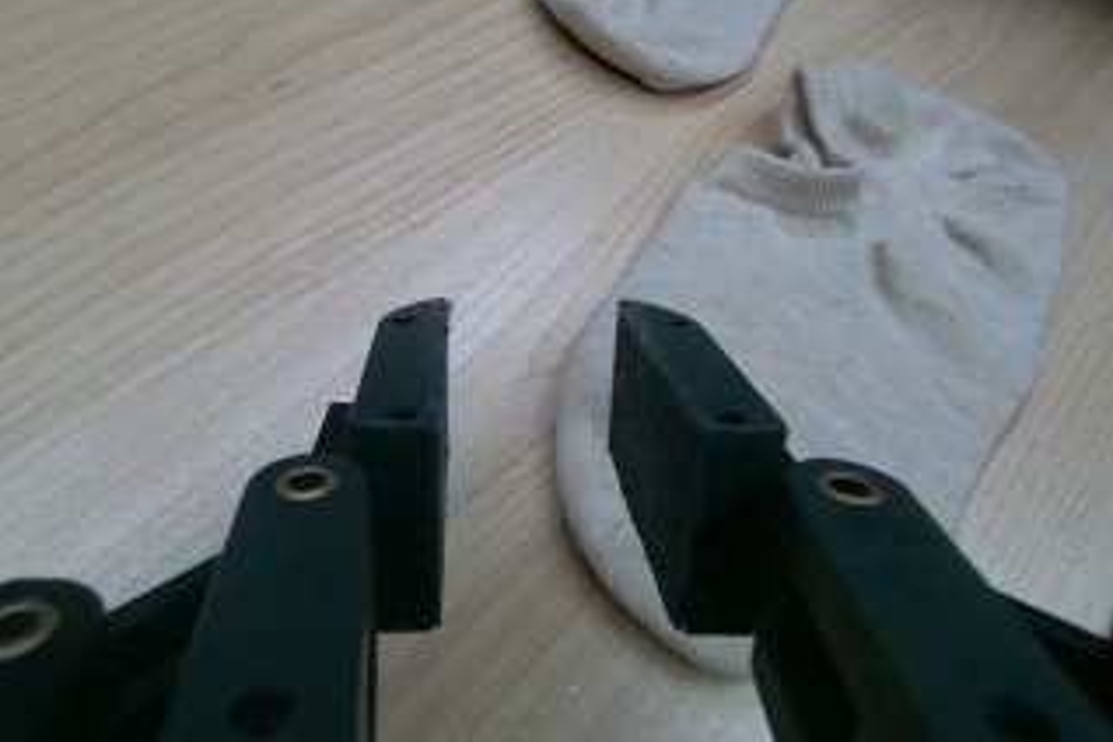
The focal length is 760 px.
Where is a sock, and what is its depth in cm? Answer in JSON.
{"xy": [859, 257], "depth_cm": 17.9}
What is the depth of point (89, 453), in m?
0.14
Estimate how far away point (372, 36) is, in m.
0.22
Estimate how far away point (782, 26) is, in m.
0.24
